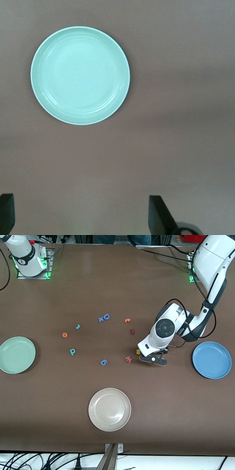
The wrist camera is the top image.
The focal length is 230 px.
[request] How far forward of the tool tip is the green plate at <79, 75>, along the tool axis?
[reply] Estimated 33 cm.
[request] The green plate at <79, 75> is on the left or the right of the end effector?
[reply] Should be left.
